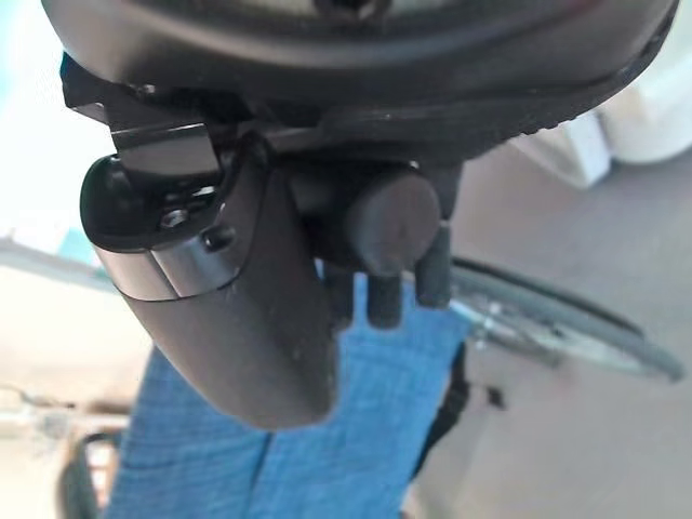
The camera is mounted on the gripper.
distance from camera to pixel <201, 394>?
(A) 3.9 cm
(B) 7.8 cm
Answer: (B)
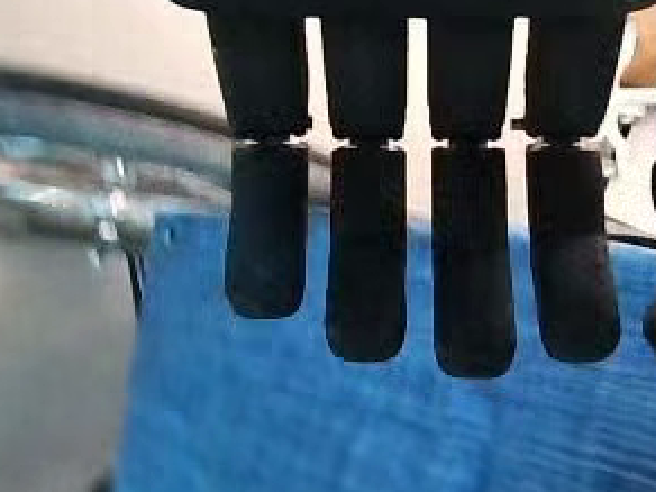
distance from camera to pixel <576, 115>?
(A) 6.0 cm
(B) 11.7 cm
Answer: (B)
